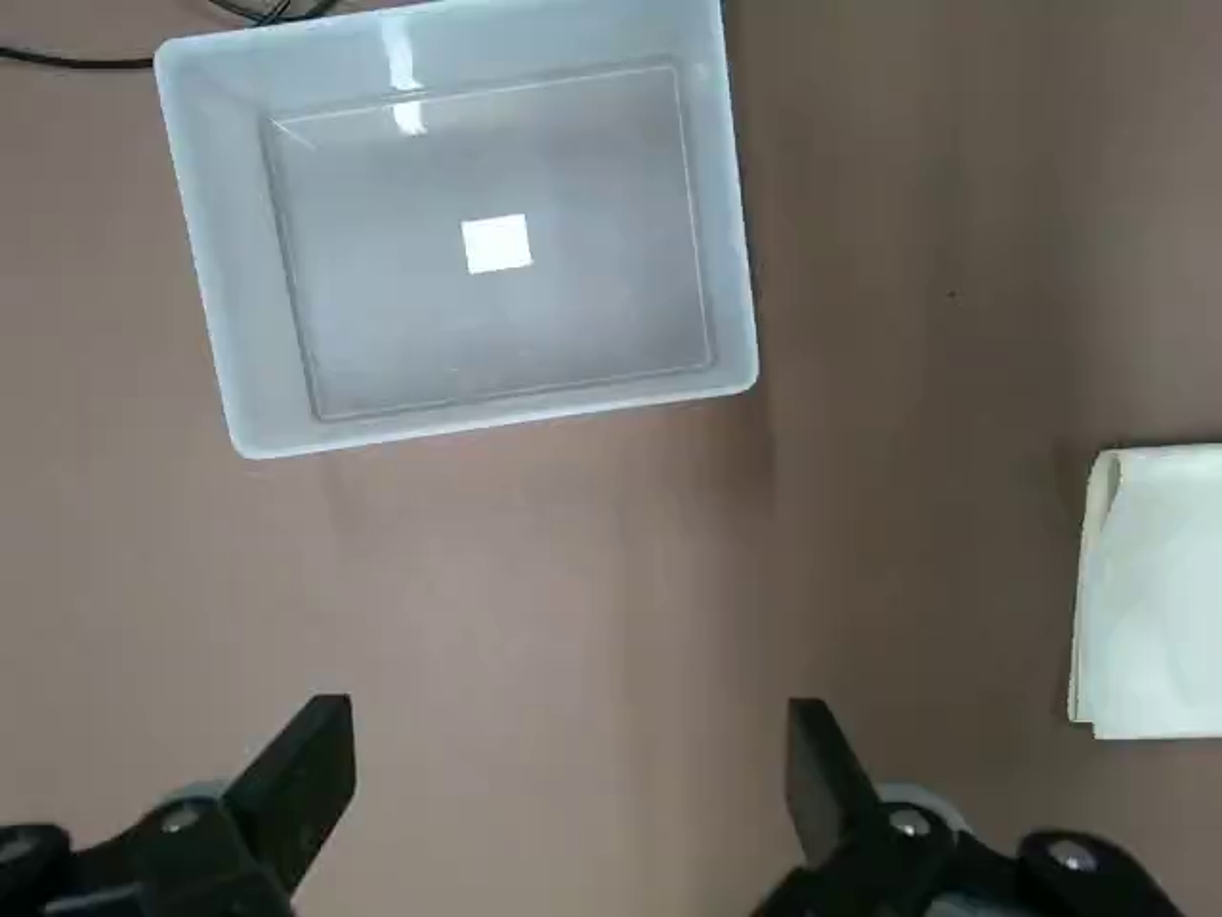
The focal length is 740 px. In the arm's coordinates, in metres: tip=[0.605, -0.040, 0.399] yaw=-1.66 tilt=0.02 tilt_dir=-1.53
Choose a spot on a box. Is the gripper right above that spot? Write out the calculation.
Box: pixel (485, 411)
Where the gripper would land: (600, 471)
Error right in the image ≈ -0.073 m
Error up in the image ≈ 0.048 m
Image right, in the arm's axes = (cos(yaw), sin(yaw)) = (cos(-1.66), sin(-1.66)) = (-0.089, -0.996)
Image up, in the arm's axes = (-sin(yaw), cos(yaw)) = (0.996, -0.089)
Move = error right * image right + error up * image up = -0.073 * (-0.089, -0.996) + 0.048 * (0.996, -0.089) = (0.054, 0.068) m
Target = tip + move = (0.605, -0.040) + (0.054, 0.068) = (0.659, 0.028) m
Length of the move = sqrt(0.054^2 + 0.068^2) = 0.087 m
Lined up (within 0.02 m)? 0.087 >= 0.02, so no
